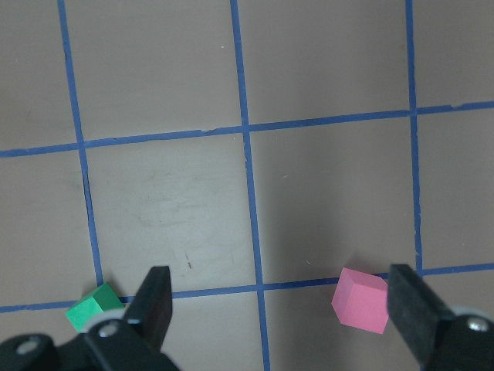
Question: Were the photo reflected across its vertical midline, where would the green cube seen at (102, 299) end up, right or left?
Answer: Right

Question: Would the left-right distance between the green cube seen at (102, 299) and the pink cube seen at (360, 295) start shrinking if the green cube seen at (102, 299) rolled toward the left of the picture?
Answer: No

